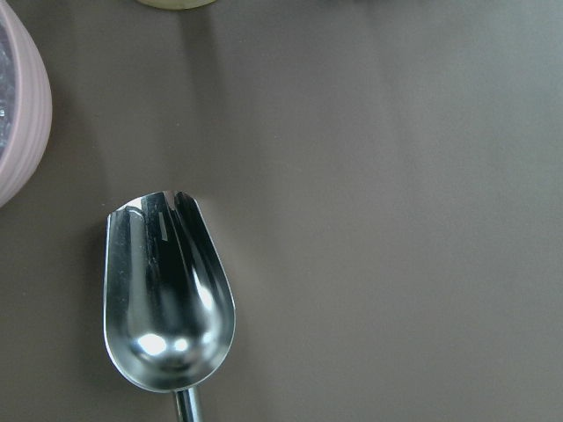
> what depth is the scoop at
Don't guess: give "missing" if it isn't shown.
31.5 cm.
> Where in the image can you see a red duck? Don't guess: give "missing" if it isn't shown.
missing
